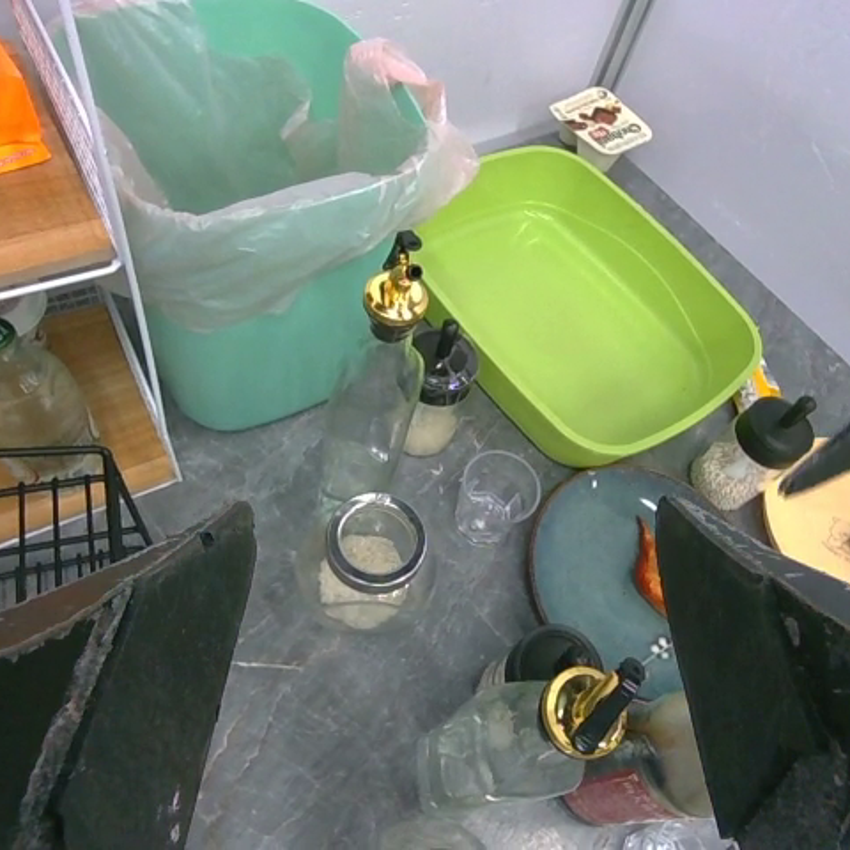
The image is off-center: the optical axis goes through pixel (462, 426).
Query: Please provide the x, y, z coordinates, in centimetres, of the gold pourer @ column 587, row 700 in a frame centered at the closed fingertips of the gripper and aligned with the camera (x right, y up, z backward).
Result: [5.2, -9.0, -12.7]
